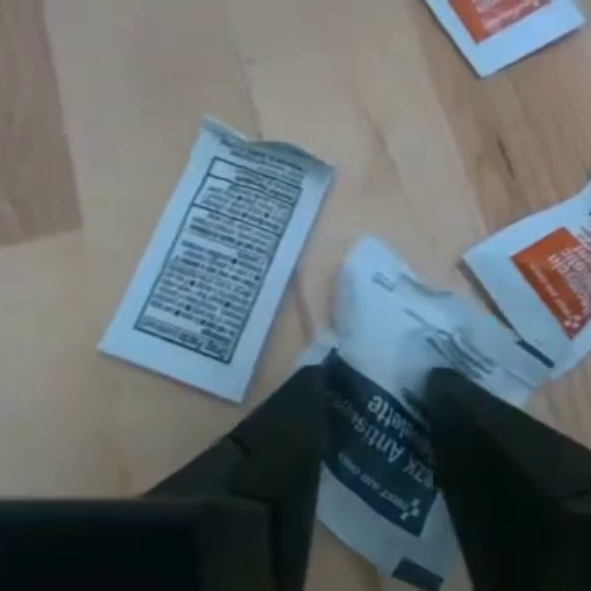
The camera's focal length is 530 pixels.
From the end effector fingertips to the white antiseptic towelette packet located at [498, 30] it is 6.9 cm.
